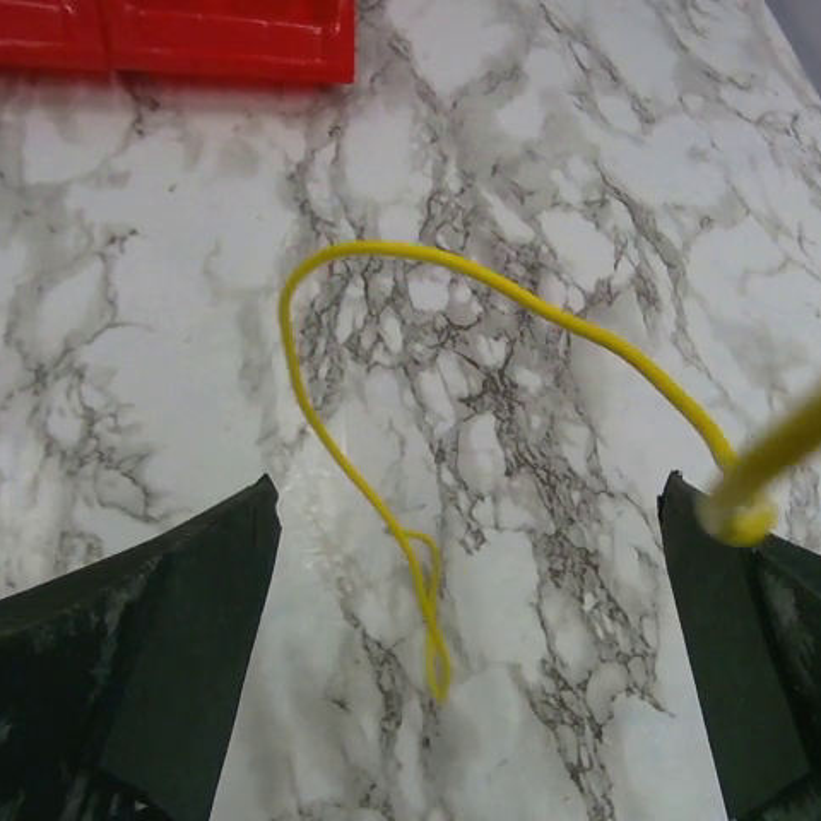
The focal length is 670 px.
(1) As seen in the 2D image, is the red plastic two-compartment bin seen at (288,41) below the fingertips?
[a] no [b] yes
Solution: a
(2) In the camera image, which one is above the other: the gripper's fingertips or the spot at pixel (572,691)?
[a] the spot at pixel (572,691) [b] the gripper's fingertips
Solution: b
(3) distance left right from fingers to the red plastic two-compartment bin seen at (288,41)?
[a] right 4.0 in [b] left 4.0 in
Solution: b
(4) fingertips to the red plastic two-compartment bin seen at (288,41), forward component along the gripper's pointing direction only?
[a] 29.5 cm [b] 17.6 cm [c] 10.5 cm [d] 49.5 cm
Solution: a
